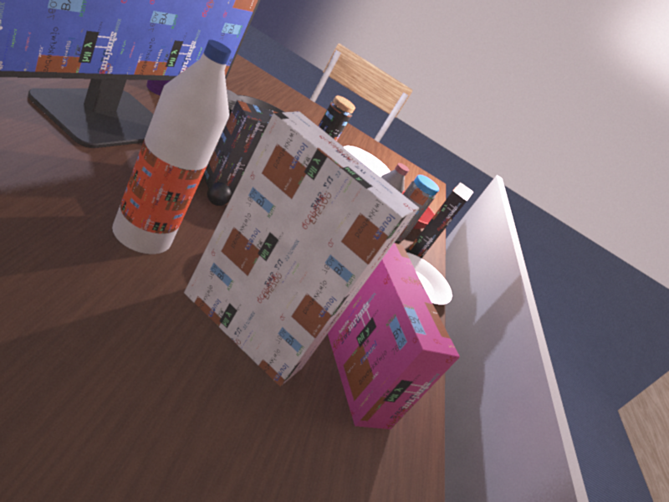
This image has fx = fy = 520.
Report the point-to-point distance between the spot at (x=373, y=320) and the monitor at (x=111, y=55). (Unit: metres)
About 0.636 meters.
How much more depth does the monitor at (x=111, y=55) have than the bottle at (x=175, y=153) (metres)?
About 0.223 meters.
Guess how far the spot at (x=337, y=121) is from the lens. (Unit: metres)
About 1.317 meters.
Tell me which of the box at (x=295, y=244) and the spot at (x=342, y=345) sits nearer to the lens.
The box at (x=295, y=244).
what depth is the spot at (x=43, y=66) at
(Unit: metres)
About 0.813 meters.
